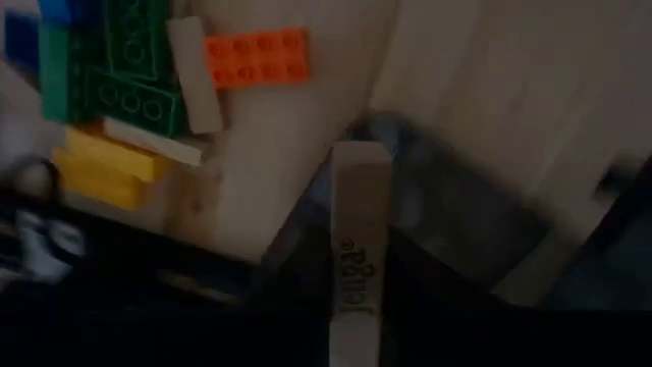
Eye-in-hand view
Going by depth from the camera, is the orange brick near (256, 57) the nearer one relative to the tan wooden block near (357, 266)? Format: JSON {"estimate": false}
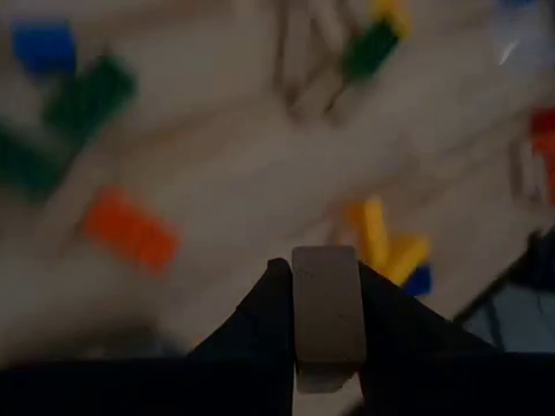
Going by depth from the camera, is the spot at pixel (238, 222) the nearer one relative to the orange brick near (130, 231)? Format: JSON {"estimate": false}
